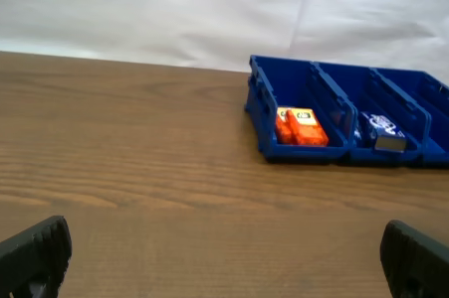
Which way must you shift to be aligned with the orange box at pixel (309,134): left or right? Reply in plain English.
The orange box at pixel (309,134)? right.
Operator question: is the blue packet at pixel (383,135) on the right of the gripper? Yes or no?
Yes.
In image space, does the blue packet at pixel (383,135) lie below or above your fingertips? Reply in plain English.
In the camera image, the blue packet at pixel (383,135) is above the fingertips.
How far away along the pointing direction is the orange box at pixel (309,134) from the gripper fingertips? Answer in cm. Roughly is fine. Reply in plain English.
27 cm more.
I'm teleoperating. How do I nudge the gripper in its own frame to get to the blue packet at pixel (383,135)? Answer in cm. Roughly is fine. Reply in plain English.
It's 18 cm right, 11 cm down and 27 cm forward in the gripper's frame.
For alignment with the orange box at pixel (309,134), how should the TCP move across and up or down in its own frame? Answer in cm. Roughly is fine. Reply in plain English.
The in-plane displacement from the gripper axis to the orange box at pixel (309,134) amounts to 9 cm right and 11 cm down.
